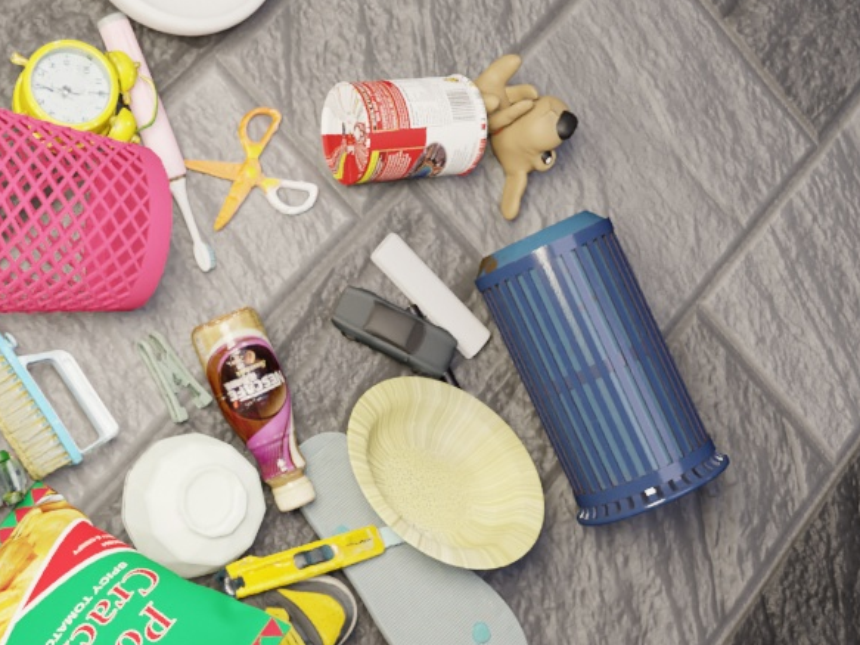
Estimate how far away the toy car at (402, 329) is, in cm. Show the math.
Edges: (336, 301), (453, 363)
Actual size across the line of sight ≈ 11.3 cm
Size in the image = √((453 - 336)² + (363 - 301)²) = 132 px
Focal length ≈ 1350 px
Depth = focal length · actual size / size in the image = 1350 · 11.3 / 132 = 115.6 cm
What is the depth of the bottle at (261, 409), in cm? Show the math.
Edges: (217, 316), (303, 506)
Actual size across the line of sight ≈ 16.9 cm
Size in the image = √((303 - 217)² + (506 - 316)²) = 209 px
Depth = focal length · actual size / size in the image = 1350 · 16.9 / 209 = 109.2 cm
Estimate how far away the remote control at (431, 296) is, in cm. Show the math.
Edges: (380, 242), (481, 348)
Actual size across the line of sight ≈ 13.0 cm
Size in the image = √((481 - 380)² + (348 - 242)²) = 146 px
Depth = focal length · actual size / size in the image = 1350 · 13.0 / 146 = 120.2 cm
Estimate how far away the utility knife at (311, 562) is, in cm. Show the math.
Edges: (220, 586), (399, 536)
Actual size across the line of sight ≈ 15.0 cm
Size in the image = √((399 - 220)² + (586 - 536)²) = 186 px
Depth = focal length · actual size / size in the image = 1350 · 15.0 / 186 = 108.9 cm
